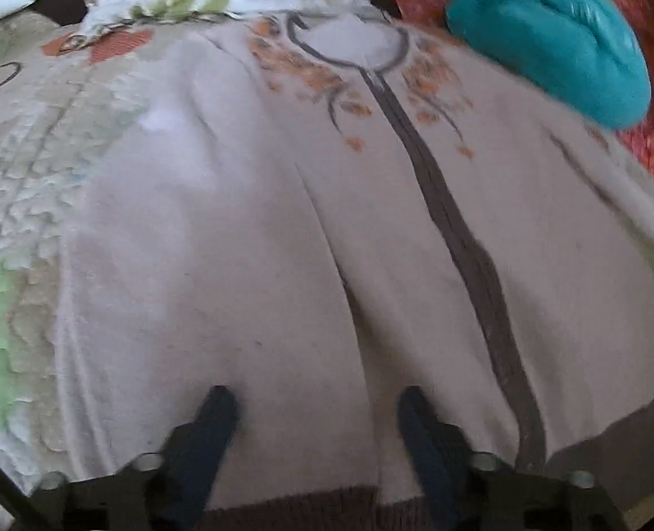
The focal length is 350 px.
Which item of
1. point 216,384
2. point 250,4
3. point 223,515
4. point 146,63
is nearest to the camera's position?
point 223,515

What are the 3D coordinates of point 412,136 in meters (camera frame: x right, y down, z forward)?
(0.058, -0.088, 0.220)

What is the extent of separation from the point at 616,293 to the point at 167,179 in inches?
11.41

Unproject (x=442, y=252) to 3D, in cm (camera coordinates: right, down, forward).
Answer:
(5.5, -0.7, 16.0)

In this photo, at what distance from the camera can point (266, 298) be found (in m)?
0.133

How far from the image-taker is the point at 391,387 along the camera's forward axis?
114mm

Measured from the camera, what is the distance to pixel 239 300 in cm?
13.2

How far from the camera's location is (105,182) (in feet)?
0.538

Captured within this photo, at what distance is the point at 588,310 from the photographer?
0.162m

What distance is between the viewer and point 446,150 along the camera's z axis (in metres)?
0.216

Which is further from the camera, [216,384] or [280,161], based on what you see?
[280,161]

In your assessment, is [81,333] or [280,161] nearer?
[81,333]

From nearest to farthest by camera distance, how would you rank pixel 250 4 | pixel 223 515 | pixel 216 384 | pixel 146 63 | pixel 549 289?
pixel 223 515 → pixel 216 384 → pixel 549 289 → pixel 146 63 → pixel 250 4

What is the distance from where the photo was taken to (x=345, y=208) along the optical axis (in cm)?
17.2

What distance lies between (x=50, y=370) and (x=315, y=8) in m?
0.498

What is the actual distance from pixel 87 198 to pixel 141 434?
0.129m

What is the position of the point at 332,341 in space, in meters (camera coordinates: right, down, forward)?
(0.002, 0.027, 0.123)

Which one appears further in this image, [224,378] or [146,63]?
[146,63]

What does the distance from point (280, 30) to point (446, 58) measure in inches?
7.58

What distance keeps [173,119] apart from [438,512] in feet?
0.823

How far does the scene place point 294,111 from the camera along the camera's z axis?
8.81 inches

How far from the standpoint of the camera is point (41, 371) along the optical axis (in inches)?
4.00

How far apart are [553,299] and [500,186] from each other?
0.276ft
